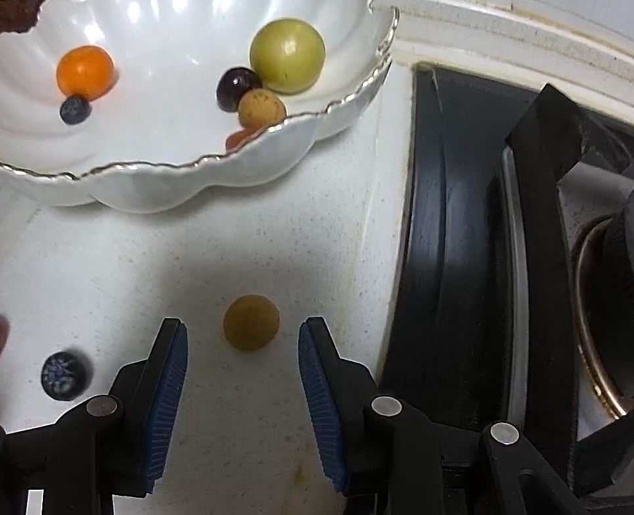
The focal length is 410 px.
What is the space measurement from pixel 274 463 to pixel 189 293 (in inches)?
3.33

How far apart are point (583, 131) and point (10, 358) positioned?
12.03 inches

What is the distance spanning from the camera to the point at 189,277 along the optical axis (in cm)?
18.4

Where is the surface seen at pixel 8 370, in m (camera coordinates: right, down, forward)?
(-0.142, 0.059, 0.148)

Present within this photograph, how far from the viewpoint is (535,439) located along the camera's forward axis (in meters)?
0.12

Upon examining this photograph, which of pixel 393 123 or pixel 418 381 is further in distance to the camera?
pixel 393 123

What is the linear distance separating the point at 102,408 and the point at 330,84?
224 millimetres

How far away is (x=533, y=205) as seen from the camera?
0.17 metres

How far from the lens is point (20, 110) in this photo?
21.0 cm

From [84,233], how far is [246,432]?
136 mm

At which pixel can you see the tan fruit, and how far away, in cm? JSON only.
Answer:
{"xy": [252, 320], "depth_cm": 15.6}

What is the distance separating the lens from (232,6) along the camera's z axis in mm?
291

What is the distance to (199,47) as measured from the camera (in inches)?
11.31

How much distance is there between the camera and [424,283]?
0.604 feet

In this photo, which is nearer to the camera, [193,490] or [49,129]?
[193,490]

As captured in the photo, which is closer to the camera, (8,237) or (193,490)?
(193,490)

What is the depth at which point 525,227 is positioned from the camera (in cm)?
17.2

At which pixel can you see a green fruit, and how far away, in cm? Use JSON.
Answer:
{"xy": [287, 54], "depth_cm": 21.8}

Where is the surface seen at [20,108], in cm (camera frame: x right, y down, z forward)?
(-19.9, -10.0, 21.0)
